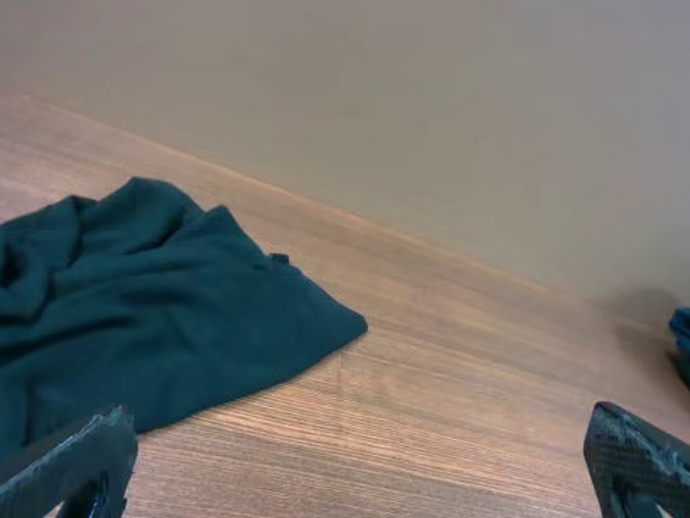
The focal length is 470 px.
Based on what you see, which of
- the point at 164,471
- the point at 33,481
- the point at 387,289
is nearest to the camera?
the point at 33,481

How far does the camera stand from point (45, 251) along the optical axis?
0.325m

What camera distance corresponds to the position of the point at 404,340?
43.9 centimetres

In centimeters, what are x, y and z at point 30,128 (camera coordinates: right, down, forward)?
(-32.3, -13.4, 49.1)

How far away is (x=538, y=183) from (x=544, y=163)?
0.028 m

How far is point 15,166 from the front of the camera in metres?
0.425

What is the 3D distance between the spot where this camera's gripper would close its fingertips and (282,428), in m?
0.225

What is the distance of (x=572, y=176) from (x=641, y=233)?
152mm

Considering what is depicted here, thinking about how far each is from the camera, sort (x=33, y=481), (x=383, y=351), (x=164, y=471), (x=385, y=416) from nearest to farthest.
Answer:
(x=33, y=481) → (x=164, y=471) → (x=385, y=416) → (x=383, y=351)

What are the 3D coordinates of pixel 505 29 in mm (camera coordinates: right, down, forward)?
(179, -256, 511)

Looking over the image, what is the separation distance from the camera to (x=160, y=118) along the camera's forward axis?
57.6cm

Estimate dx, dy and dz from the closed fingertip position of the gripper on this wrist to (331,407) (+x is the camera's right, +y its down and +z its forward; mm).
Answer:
(-12, 72, 238)

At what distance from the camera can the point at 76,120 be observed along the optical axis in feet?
1.798

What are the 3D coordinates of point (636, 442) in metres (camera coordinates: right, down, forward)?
(0.049, 0.031, 0.076)

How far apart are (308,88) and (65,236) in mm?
322

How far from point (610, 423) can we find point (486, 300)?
514mm

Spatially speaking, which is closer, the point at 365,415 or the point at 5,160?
the point at 365,415

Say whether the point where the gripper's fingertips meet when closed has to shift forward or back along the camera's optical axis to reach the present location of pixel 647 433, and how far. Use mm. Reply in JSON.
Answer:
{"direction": "back", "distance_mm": 21}

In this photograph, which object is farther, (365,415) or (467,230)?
(467,230)

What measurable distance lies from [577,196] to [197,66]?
51.1 cm

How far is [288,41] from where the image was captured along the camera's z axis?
52.5 centimetres

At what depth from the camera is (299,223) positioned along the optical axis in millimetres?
553

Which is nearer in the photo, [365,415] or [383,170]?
[365,415]

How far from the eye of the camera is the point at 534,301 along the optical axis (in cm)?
63.4

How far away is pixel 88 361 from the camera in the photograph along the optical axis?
0.273m

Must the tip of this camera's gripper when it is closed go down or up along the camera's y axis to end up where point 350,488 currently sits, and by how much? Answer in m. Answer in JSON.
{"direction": "down", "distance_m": 0.107}

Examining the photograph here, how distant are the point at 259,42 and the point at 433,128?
22.7cm
